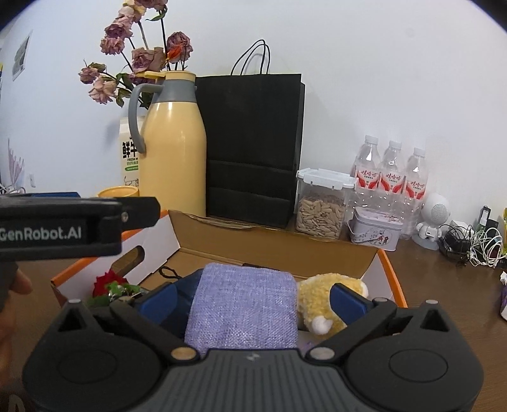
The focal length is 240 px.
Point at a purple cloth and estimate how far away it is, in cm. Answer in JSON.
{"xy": [241, 308], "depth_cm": 19.7}
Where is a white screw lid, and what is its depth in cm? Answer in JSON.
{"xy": [368, 139], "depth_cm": 46.4}
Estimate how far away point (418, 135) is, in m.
0.438
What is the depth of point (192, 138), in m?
0.390
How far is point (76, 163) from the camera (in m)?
0.794
